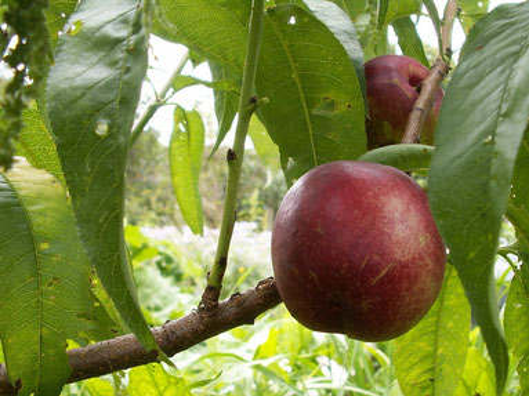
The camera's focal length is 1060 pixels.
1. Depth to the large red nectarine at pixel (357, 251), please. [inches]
15.3
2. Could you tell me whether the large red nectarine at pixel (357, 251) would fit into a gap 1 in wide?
No
